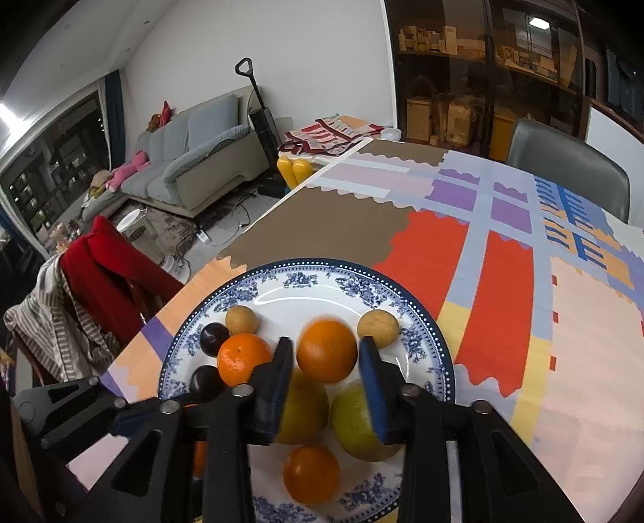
point (157, 370) depth value ... 0.176 meters
distance camera to point (296, 136) ... 1.169 meters
point (312, 445) depth from viewpoint ... 0.111 meters
depth of point (314, 85) ... 1.257 meters
point (208, 180) camera distance ... 1.508 meters
further back: point (307, 140) or point (358, 146) ... point (307, 140)
direct distance point (312, 445)–point (157, 370) ... 0.160 meters
